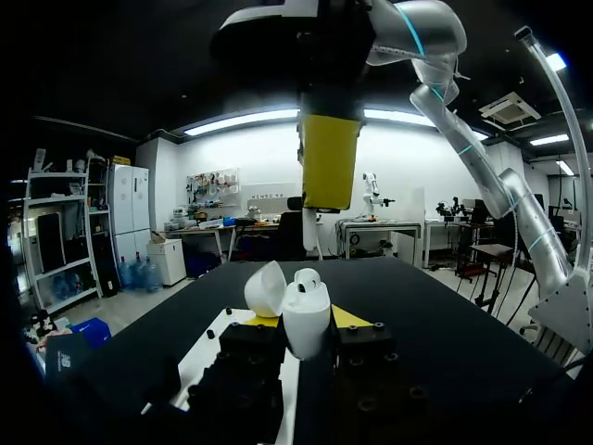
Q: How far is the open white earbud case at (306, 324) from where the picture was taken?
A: I'd say 10 cm.
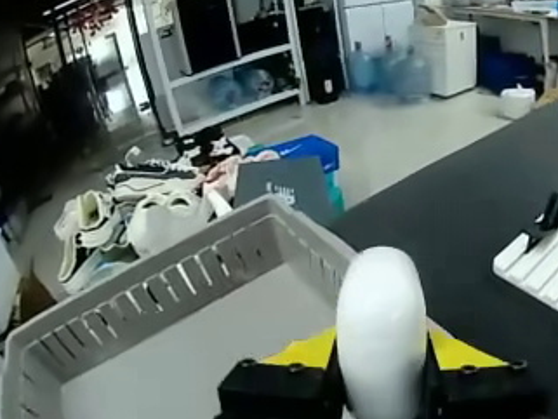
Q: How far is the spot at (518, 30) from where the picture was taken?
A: I'd say 251 cm.
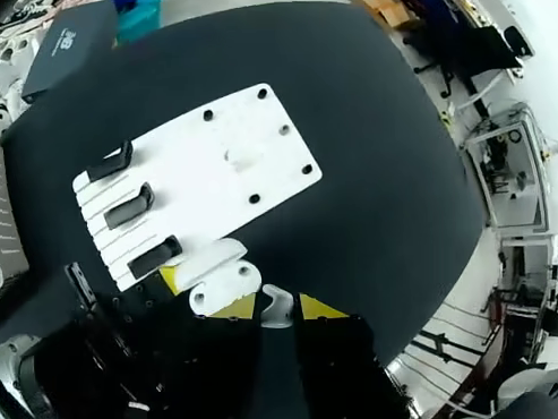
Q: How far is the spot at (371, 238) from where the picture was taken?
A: I'd say 34 cm.
